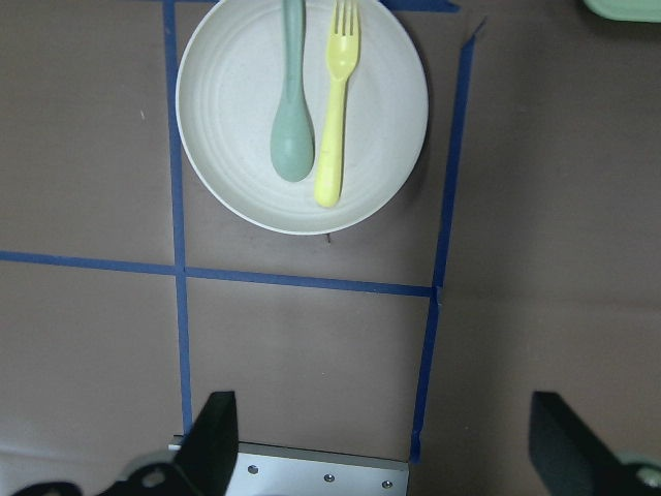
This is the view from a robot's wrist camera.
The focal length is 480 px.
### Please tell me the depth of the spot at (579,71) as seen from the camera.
roughly 380 millimetres

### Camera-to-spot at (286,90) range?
roughly 397 millimetres

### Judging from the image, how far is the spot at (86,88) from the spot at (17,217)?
roughly 146 millimetres

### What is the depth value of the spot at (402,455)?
roughly 503 millimetres

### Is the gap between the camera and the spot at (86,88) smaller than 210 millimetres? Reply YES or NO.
NO

